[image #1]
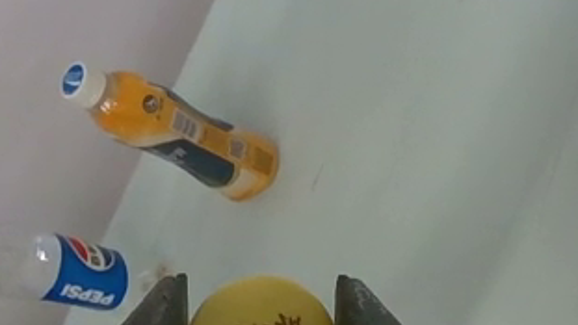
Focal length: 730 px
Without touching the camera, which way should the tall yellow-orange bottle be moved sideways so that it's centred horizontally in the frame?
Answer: right
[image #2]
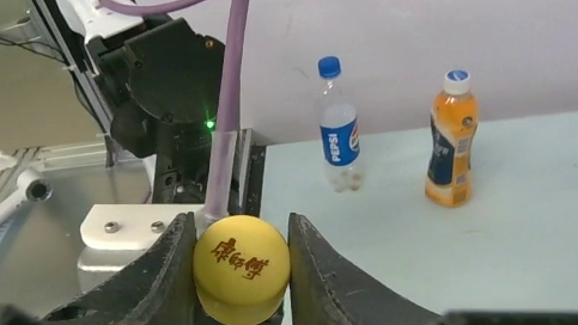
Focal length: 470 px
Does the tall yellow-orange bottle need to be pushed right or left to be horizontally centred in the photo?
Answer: left
